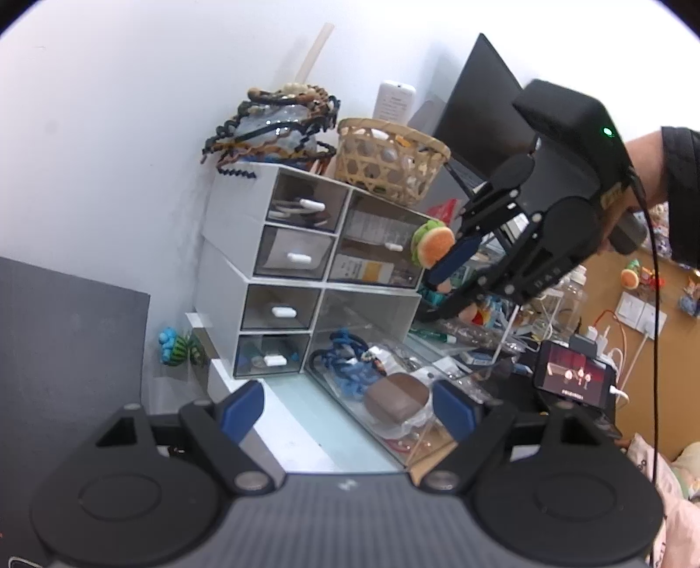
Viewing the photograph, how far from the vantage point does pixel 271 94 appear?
0.838 feet

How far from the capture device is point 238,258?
9.93 inches

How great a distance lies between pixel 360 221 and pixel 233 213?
0.114 metres

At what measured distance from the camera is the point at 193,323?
325 millimetres

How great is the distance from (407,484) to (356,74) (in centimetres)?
46.8

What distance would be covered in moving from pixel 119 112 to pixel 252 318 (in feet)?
0.826

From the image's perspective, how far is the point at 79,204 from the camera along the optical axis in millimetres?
227

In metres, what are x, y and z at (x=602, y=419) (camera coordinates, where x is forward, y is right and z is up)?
(0.346, 0.379, -0.166)

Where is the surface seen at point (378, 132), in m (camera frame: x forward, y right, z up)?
(0.245, 0.026, 0.149)

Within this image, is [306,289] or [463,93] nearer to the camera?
[306,289]

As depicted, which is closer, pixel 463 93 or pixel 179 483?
pixel 179 483

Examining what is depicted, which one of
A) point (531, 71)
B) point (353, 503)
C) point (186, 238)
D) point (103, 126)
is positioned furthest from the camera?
point (531, 71)

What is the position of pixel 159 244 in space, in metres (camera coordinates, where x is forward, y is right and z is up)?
(0.305, -0.205, 0.069)

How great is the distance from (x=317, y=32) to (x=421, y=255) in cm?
31.8

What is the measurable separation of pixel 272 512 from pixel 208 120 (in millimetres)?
357

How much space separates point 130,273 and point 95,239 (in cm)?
5.7

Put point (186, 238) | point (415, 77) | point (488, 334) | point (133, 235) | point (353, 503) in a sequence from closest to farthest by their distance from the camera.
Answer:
1. point (353, 503)
2. point (133, 235)
3. point (186, 238)
4. point (415, 77)
5. point (488, 334)

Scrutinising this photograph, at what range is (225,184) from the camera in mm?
287

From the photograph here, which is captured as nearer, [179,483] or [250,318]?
[179,483]

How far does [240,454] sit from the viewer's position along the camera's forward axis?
0.067 m

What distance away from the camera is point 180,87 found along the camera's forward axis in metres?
0.241

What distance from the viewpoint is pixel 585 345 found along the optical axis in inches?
15.94

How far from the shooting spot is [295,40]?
28.7 centimetres
